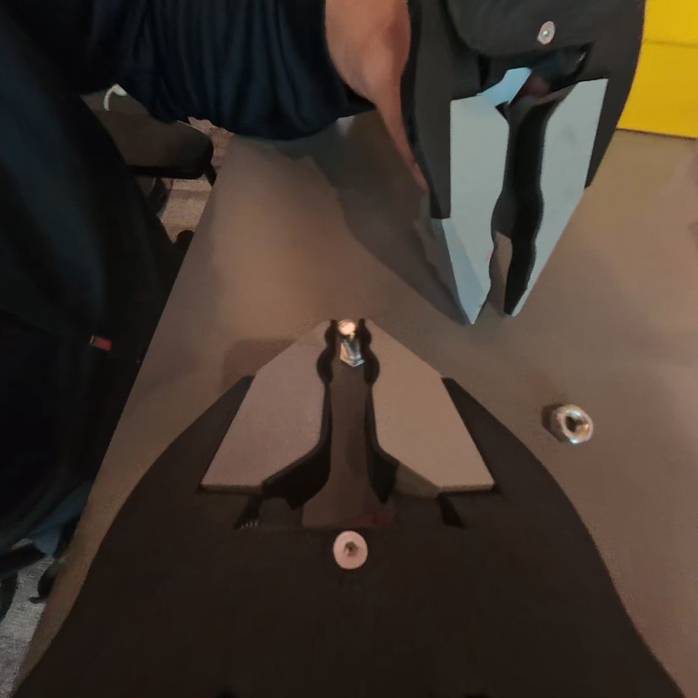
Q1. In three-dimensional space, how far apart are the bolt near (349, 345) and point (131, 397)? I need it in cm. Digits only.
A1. 13.5

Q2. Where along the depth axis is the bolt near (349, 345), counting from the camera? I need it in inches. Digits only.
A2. 6.2

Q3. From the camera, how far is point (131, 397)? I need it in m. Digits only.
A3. 0.175

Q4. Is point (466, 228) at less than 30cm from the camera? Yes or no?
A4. yes

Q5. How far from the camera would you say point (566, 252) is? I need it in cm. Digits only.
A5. 18.8

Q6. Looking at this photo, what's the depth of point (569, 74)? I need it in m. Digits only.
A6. 0.115

